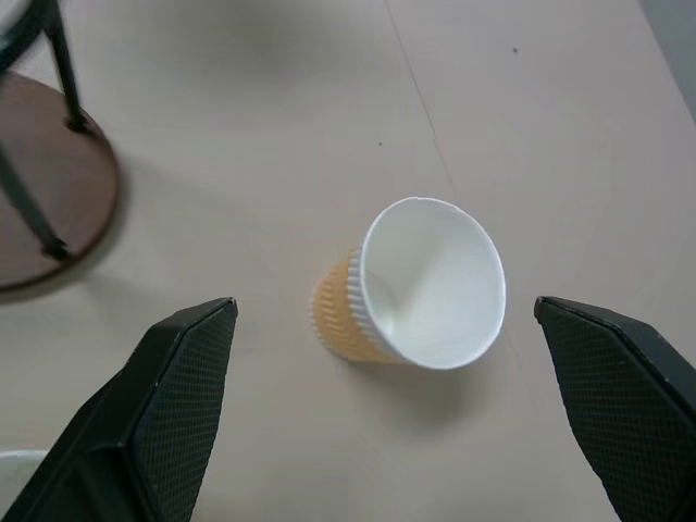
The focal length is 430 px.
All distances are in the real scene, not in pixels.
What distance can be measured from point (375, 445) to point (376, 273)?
100 millimetres

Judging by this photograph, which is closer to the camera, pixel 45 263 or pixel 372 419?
pixel 45 263

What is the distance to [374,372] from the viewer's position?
258mm

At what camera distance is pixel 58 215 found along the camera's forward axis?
8.05 inches

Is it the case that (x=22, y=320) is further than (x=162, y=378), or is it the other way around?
(x=22, y=320)

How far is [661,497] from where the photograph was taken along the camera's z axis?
0.207ft

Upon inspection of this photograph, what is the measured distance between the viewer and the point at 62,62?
172mm

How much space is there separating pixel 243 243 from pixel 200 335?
0.169 metres

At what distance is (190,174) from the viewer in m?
0.242

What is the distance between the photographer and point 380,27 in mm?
339

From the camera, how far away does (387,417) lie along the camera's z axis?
254 millimetres

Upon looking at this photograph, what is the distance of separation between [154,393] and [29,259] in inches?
7.04

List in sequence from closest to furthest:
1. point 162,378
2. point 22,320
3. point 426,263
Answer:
point 162,378
point 22,320
point 426,263

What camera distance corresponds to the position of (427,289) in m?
0.243

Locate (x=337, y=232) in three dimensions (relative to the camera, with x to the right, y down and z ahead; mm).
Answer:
(-3, -18, 272)

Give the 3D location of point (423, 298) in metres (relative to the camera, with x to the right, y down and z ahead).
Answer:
(0.046, 0.021, 0.246)

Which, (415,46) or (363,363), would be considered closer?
(363,363)

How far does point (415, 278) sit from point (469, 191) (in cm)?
11.6

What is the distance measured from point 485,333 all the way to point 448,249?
0.156ft

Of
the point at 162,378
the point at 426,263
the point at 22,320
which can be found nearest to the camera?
the point at 162,378

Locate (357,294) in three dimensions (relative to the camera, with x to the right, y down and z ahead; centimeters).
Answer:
(0.6, 1.4, 18.8)

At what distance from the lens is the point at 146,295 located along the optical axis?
21.7 centimetres

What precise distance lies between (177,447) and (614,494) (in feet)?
0.242
